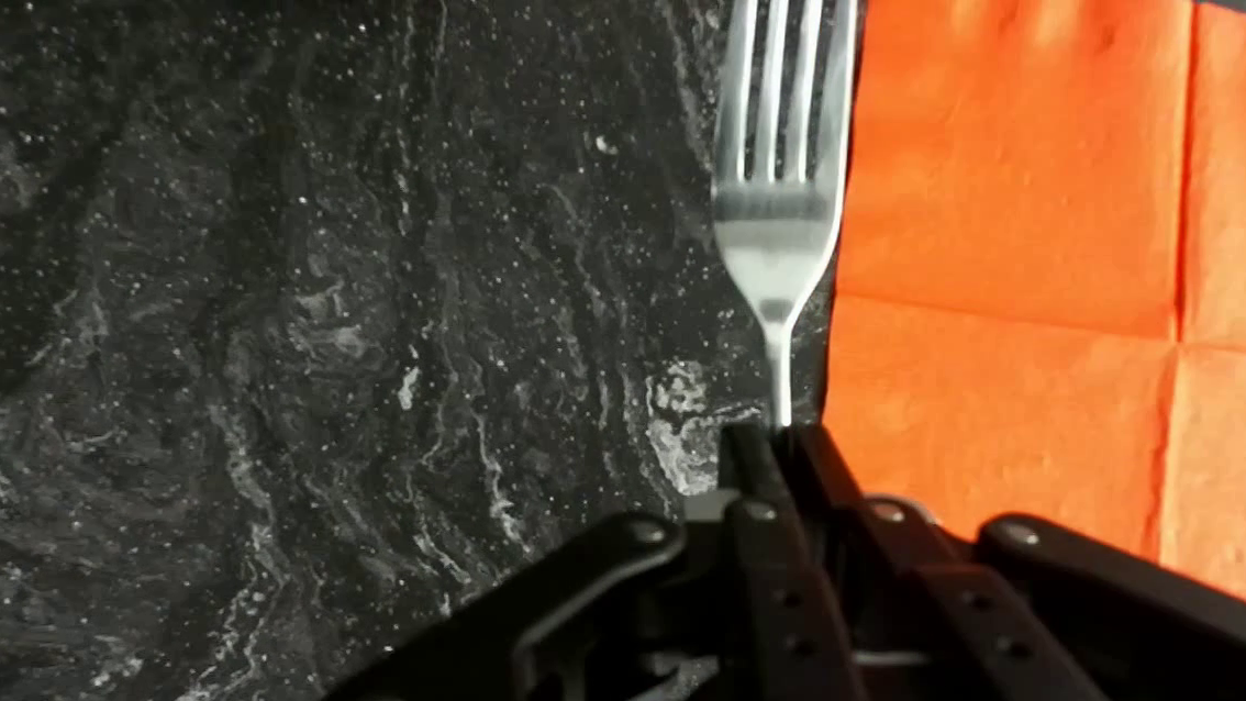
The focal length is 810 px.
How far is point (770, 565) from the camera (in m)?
0.106
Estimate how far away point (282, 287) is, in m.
0.245
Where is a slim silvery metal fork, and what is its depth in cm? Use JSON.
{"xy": [778, 232], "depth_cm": 17.3}
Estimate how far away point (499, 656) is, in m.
0.094
